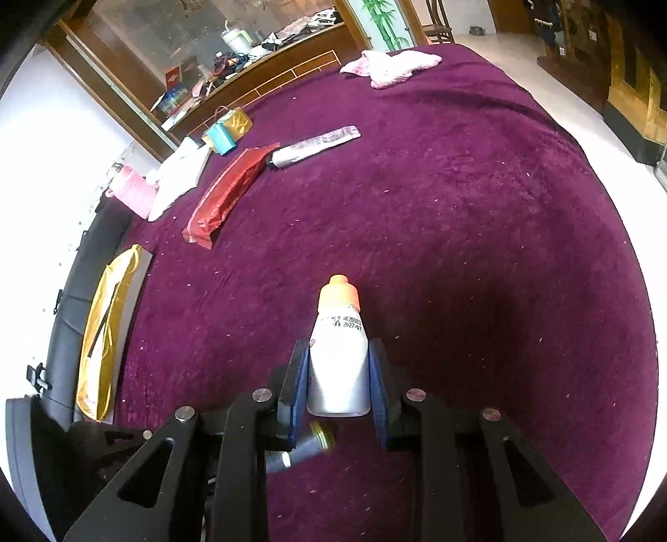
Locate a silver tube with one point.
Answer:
[315,146]

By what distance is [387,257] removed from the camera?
16.6 centimetres

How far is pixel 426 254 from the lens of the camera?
0.154 metres

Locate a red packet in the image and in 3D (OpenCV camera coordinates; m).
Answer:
[229,192], at (-0.129, -0.110, 0.282)

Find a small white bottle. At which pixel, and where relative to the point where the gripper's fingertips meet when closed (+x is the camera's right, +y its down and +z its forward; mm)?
(339,367), offset (1, -2, -29)

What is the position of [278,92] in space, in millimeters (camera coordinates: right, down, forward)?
(-147, -491, 519)

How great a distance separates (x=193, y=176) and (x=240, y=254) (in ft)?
1.086

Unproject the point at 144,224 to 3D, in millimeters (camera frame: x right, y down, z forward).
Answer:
(-467, -140, 491)

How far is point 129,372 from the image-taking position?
25.8 cm

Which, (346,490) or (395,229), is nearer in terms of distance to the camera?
(346,490)

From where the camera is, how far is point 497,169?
0.156 metres

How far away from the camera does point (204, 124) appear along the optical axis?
109.9cm

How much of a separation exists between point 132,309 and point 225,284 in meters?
0.226

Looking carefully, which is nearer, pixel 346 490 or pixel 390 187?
pixel 346 490

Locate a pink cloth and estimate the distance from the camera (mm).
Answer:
[388, 67], 286 mm

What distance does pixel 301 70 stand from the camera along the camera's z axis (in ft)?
2.761

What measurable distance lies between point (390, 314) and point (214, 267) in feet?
0.642

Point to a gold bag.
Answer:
[104,334]

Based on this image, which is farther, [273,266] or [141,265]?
[141,265]

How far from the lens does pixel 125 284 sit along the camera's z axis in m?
0.298

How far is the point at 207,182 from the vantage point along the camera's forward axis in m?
0.392
